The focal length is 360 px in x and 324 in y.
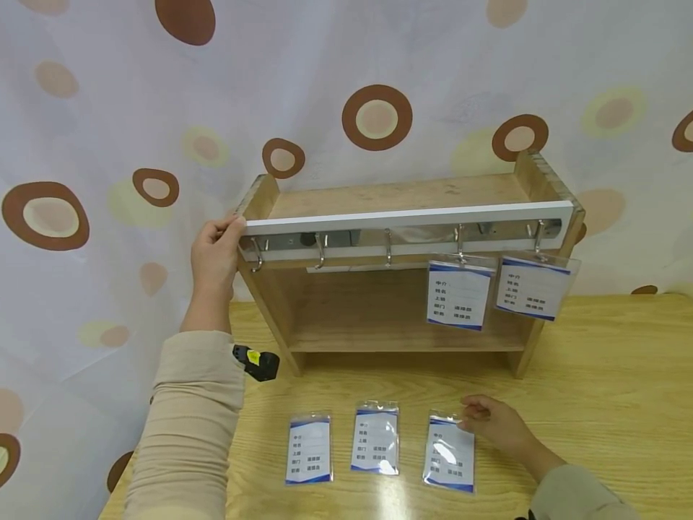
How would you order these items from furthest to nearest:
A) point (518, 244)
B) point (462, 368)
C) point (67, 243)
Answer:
point (462, 368) > point (67, 243) > point (518, 244)

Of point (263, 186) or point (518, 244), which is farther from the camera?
point (263, 186)

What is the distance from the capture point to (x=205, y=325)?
1.134 ft

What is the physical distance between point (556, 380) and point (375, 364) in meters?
0.300

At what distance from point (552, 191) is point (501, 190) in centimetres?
11.2

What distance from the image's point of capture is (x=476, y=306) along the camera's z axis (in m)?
0.422

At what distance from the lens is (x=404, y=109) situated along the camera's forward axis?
0.509 m

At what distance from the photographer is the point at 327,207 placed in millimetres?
531

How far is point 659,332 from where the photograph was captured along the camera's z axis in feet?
2.081

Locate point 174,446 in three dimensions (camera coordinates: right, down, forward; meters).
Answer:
(-0.133, 0.160, 0.275)

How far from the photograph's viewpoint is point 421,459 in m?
0.523

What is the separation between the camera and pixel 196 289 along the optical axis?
36.8 cm

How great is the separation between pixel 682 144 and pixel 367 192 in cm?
43.6

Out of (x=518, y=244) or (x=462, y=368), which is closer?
(x=518, y=244)

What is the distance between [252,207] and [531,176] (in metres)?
0.373

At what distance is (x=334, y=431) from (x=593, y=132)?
2.043 ft

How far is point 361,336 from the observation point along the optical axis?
585 mm

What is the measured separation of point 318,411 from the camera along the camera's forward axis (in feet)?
1.986

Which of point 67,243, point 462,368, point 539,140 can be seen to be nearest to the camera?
point 67,243

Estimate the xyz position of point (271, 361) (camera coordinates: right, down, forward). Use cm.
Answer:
(-8.0, 12.0, 38.0)

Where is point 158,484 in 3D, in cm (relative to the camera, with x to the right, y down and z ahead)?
(-13.5, 17.8, 25.5)

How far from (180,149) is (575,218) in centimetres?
54.7
